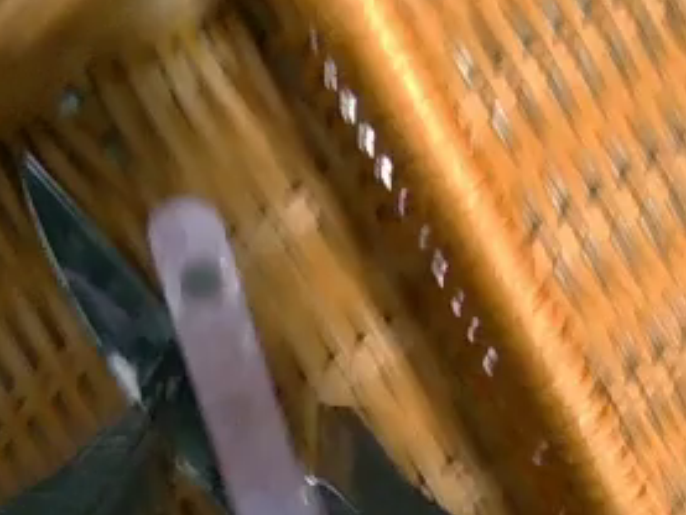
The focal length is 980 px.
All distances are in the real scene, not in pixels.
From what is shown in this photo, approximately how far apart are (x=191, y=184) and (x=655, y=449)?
0.095 m

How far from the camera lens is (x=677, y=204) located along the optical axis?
0.173 m

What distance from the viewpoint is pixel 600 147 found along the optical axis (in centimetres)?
17.0

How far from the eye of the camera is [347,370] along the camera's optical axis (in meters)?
0.165

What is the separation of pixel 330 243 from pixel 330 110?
2.2 centimetres

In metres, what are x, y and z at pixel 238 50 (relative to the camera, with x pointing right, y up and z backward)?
(-0.017, 0.033, -0.155)

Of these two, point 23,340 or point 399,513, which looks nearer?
point 399,513

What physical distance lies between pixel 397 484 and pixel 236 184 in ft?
0.222

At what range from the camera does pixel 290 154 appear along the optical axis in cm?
15.9

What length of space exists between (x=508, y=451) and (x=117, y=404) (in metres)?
0.067

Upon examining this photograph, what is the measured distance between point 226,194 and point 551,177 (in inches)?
2.19

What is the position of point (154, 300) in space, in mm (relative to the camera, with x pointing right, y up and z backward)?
(-30, -7, -155)

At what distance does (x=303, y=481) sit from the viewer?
15.9cm

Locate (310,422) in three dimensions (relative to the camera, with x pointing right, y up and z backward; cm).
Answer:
(-0.6, -2.8, -16.2)

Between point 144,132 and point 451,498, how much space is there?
0.082 m

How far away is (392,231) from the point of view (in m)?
0.161

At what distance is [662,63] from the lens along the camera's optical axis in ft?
0.560

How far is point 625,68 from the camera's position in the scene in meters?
0.170

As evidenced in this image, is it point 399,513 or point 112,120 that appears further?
point 112,120

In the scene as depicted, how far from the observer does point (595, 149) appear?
0.170 m
